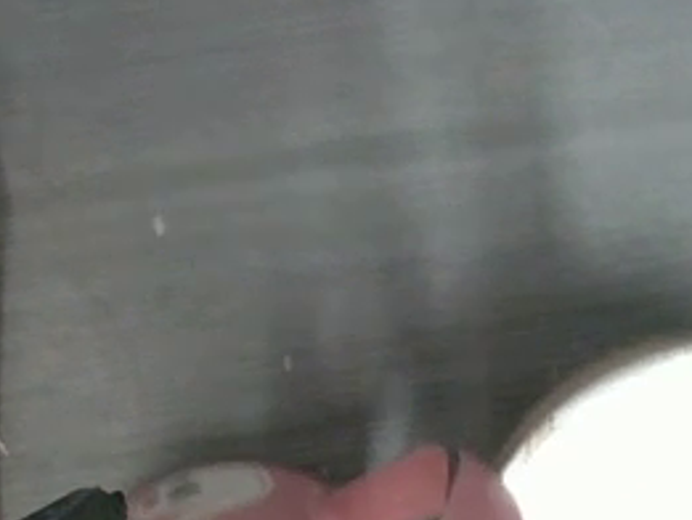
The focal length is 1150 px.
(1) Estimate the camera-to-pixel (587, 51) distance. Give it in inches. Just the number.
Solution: 10.8
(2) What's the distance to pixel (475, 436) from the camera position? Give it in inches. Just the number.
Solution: 11.5
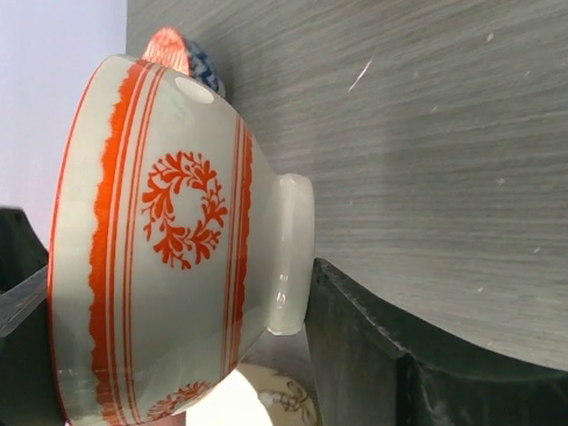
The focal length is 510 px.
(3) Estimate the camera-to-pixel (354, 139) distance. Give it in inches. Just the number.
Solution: 12.8
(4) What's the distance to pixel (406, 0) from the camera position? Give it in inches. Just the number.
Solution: 11.7
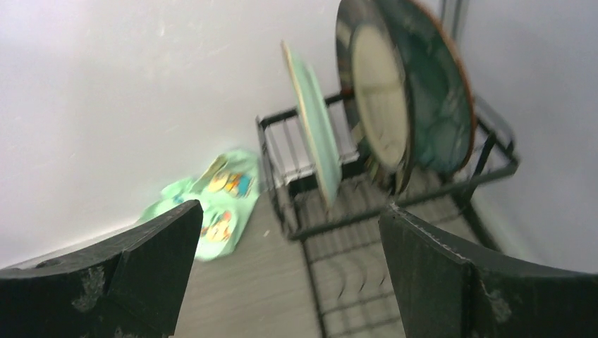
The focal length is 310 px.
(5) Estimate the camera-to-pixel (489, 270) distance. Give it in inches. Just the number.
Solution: 2.7
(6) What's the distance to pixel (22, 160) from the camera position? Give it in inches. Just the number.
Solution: 21.8
